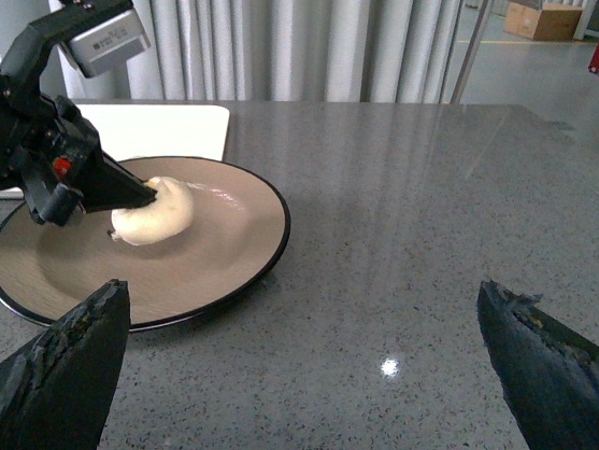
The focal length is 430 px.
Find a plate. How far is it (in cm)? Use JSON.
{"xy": [45, 267], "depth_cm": 30.4}
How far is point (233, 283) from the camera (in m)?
0.280
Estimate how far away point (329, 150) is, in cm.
56.3
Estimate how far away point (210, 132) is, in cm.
60.2
